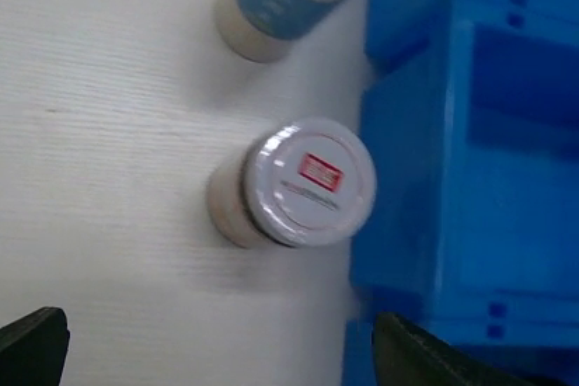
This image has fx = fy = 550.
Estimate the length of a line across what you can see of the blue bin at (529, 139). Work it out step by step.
Physical span: about 15.1 cm
Opposite edges: (520, 321), (529, 12)
Span in the image = sqrt((529 - 520)^2 + (321 - 12)^2) = 309 px
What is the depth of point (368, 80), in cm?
36.7
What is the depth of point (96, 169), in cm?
32.1
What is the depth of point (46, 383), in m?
0.138
